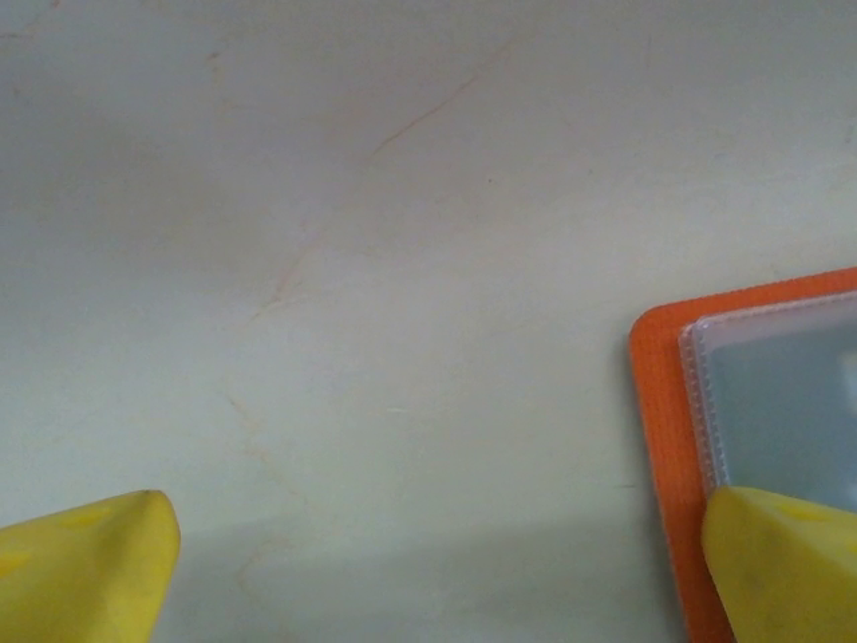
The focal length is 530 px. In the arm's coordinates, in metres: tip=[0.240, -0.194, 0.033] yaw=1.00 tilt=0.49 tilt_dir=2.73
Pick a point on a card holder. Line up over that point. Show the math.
Card holder: pixel (656, 403)
Spot straight below the gripper: (445, 486)
Gap right in the image ~ 0.043 m
Gap up in the image ~ 0.018 m
Image right, in the arm's axes = (cos(yaw), sin(yaw)) = (cos(1.00), sin(1.00)) = (0.540, 0.841)
Image up, in the arm's axes = (-sin(yaw), cos(yaw)) = (-0.841, 0.540)
Move = gap right * image right + gap up * image up = 0.043 * (0.540, 0.841) + 0.018 * (-0.841, 0.540) = (0.008, 0.046) m
Goal = tip + move = (0.240, -0.194) + (0.008, 0.046) = (0.248, -0.148) m
Length of the move = sqrt(0.008**2 + 0.046**2) = 0.047 m
Lined up before the move (within 0.02 m)? 0.047 >= 0.02, so no
